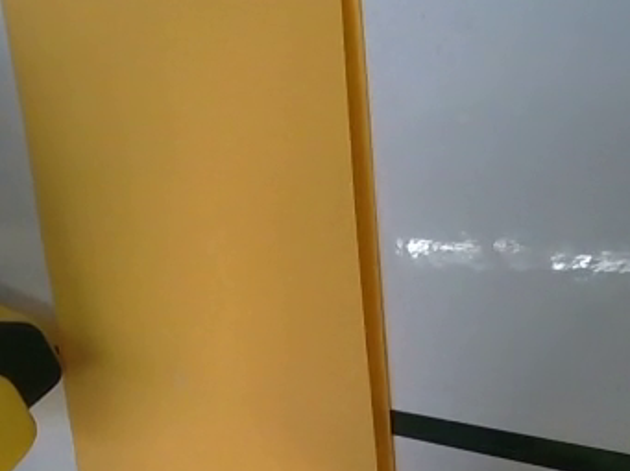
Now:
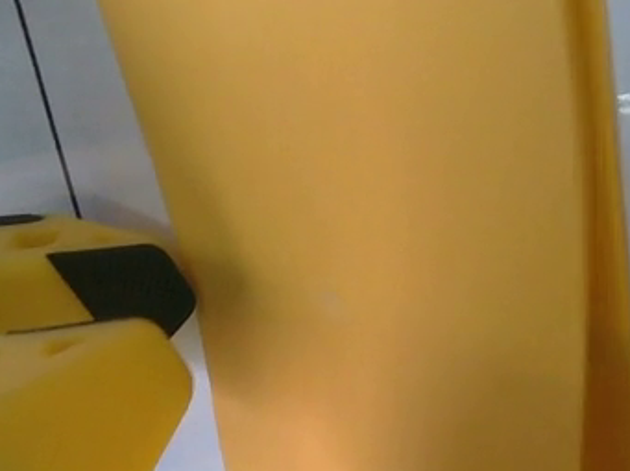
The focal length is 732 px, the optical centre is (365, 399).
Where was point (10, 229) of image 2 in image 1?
out of view
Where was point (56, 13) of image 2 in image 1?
out of view
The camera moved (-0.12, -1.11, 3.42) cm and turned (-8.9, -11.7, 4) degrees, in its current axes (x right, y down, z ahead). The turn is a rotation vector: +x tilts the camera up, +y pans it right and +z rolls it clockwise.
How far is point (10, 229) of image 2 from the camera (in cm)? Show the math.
In image 1: out of view, so can't triangulate
Estimated depth ≈ 14.7 cm
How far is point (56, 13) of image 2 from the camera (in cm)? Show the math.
In image 1: out of view, so can't triangulate
Estimated depth ≈ 14.8 cm
